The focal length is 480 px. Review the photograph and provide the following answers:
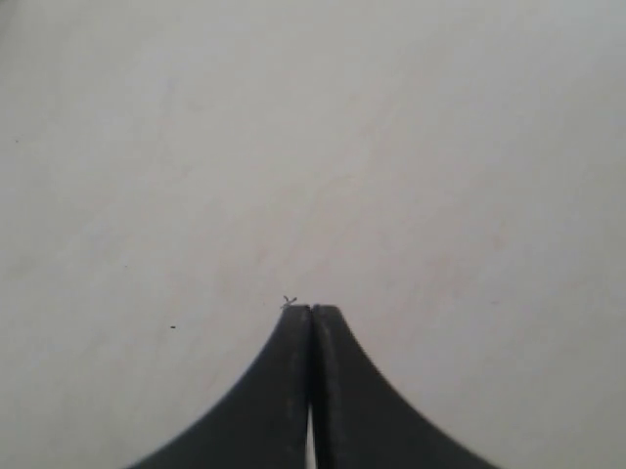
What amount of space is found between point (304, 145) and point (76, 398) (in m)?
0.170

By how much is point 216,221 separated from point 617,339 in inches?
8.33

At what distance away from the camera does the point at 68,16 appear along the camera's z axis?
247 millimetres

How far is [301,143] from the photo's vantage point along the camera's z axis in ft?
0.807

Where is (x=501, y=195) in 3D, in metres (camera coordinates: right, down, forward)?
(0.097, -0.009, 0.246)

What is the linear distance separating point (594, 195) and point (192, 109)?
0.209 metres

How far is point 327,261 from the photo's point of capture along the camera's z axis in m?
0.245

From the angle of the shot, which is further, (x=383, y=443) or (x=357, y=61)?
(x=357, y=61)

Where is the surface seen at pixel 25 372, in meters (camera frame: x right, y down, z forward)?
(-0.142, 0.080, 0.242)

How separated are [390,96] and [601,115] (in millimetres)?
107

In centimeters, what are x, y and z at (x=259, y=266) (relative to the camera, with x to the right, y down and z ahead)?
(-2.6, 2.7, 24.5)

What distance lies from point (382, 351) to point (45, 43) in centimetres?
23.1

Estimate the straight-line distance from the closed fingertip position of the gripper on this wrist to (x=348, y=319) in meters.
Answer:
0.128

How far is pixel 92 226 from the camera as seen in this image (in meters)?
0.244

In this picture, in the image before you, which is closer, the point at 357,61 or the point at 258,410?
the point at 258,410

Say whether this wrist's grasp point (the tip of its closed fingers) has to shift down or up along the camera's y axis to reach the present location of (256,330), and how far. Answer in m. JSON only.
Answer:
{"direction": "down", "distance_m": 0.028}

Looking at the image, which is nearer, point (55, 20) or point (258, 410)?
point (258, 410)

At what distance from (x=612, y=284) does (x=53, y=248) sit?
0.282 meters

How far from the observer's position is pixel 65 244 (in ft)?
0.801

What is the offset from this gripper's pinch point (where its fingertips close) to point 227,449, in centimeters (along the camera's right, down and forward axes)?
(-1.2, -0.2, -5.8)

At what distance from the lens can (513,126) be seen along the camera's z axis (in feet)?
0.809

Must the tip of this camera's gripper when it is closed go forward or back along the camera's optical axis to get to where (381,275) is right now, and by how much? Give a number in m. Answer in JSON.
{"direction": "forward", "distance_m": 0.125}

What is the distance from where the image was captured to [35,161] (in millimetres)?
245

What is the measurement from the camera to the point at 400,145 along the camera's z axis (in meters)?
0.246

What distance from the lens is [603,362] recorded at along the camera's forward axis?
245 millimetres
